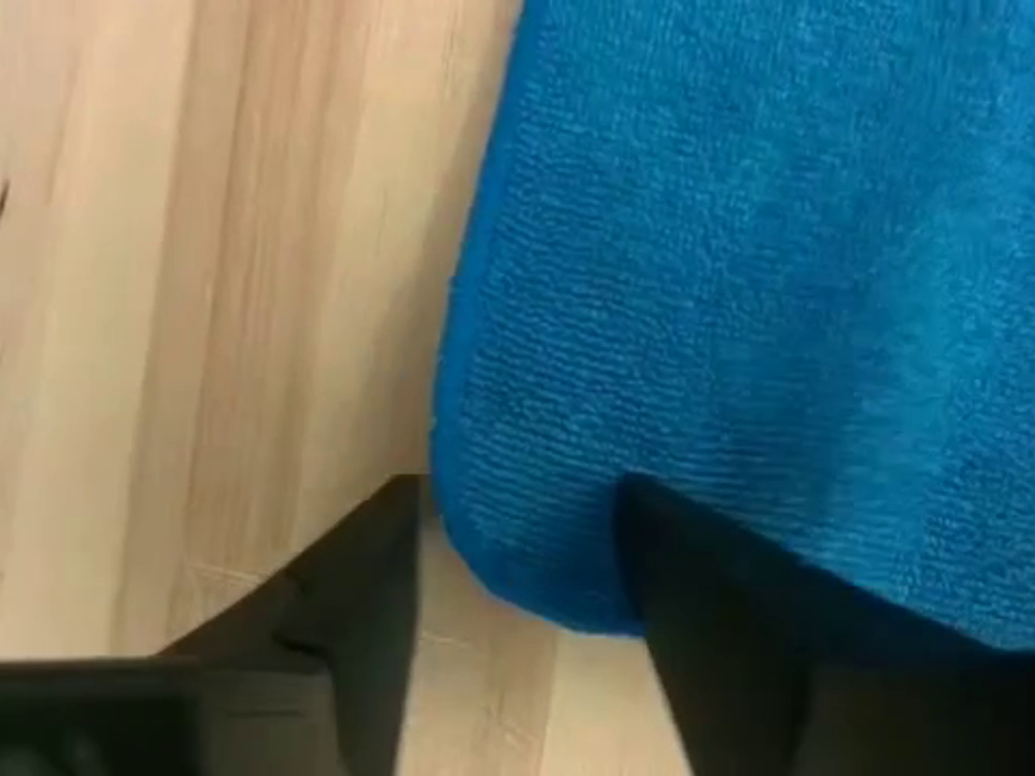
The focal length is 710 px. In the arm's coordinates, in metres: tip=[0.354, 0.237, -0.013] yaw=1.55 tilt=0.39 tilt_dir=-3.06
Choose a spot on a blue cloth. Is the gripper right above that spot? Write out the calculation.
Blue cloth: at (807, 292)
Going straight down, the gripper lands at: (537, 507)
Offset right in the image ~ 0.038 m
Offset up in the image ~ 0.032 m
Image right, in the arm's axes = (cos(yaw), sin(yaw)) = (cos(1.55), sin(1.55)) = (0.021, 1.000)
Image up, in the arm's axes = (-sin(yaw), cos(yaw)) = (-1.000, 0.021)
Move = offset right * image right + offset up * image up = 0.038 * (0.021, 1.000) + 0.032 * (-1.000, 0.021) = (-0.031, 0.039) m
New position = tip + move = (0.354, 0.237) + (-0.031, 0.039) = (0.323, 0.276) m
Length of the move = sqrt((-0.031)**2 + 0.039**2) = 0.050 m
Lined up (within 0.02 m)? 0.050 >= 0.02, so no
